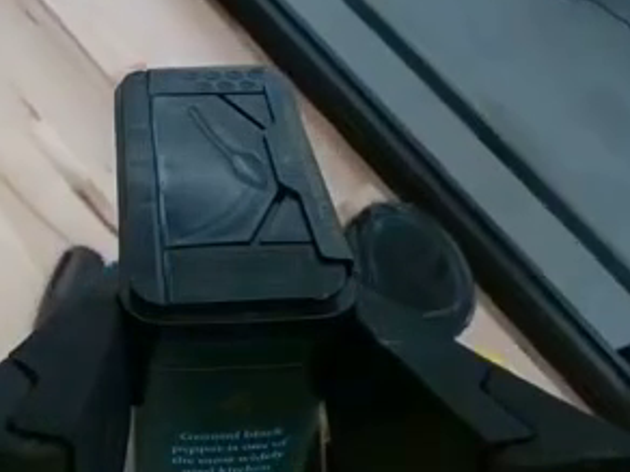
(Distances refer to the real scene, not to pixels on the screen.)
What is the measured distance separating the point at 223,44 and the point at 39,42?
10.3 centimetres

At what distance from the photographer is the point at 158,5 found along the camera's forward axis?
36.3 centimetres

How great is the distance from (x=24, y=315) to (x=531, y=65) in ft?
7.381

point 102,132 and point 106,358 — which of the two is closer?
point 106,358

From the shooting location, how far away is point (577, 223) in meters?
2.000

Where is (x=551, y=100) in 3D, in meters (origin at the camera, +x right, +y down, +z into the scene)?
(0.681, -0.408, 2.247)

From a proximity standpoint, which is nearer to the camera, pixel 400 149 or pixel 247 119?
pixel 247 119

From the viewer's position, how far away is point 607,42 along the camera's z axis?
8.453 ft

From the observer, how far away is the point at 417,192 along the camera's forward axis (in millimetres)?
381

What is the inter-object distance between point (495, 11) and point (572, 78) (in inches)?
12.40

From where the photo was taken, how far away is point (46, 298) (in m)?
0.257

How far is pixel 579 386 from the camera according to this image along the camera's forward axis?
381 millimetres

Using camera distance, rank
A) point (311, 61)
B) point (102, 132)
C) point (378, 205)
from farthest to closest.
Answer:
point (311, 61) > point (102, 132) > point (378, 205)

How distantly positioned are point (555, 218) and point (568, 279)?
0.582 feet

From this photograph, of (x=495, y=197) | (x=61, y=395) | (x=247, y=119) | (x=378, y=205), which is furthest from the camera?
(x=495, y=197)

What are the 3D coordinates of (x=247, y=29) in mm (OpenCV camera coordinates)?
(-38, -115, 386)

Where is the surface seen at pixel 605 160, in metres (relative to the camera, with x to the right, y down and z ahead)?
(0.809, -0.223, 2.216)

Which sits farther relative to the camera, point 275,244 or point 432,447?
point 275,244

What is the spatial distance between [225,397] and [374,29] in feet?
6.646

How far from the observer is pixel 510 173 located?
1972 millimetres

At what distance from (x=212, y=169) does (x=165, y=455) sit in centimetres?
4.3

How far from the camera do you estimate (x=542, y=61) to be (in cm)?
234.2

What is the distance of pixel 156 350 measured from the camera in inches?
3.49
